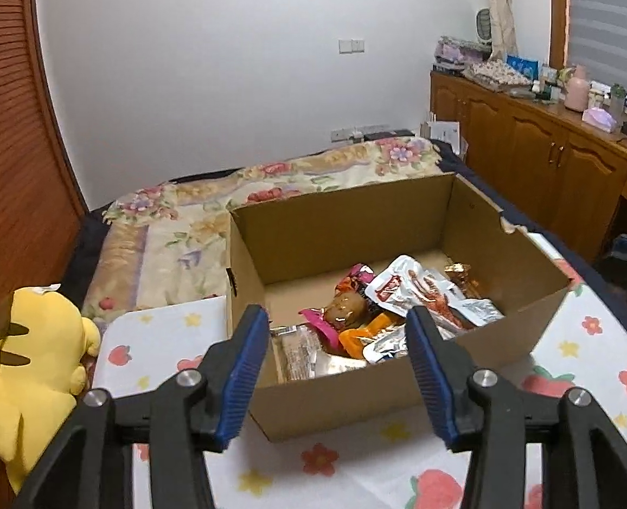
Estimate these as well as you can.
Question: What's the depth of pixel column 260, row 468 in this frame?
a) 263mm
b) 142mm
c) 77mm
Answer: a

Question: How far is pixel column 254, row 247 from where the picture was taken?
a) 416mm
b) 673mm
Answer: a

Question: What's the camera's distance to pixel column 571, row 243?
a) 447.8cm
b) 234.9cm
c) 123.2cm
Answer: c

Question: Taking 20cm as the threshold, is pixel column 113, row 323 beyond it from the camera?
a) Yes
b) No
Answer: a

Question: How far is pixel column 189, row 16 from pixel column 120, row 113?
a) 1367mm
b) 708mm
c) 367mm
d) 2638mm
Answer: b

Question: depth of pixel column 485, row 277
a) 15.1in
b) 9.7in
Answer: a

